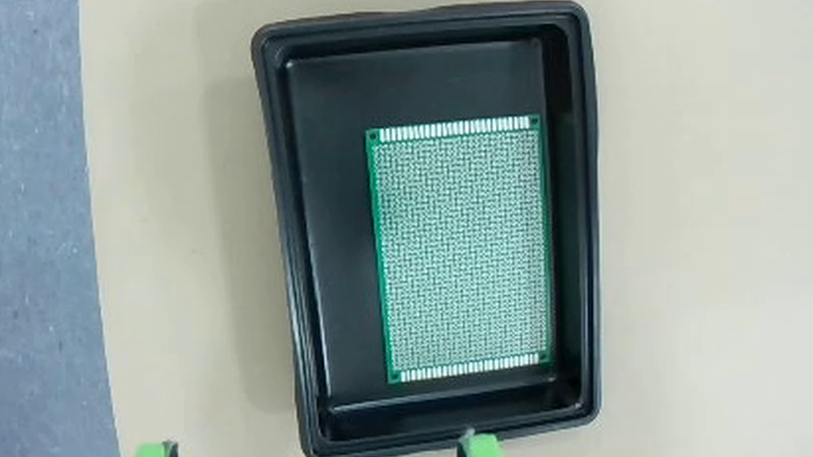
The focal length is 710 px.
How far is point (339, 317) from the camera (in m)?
0.33
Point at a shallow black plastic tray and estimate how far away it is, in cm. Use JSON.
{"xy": [339, 76], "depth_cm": 29.8}
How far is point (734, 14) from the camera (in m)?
0.30
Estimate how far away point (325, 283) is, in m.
0.32
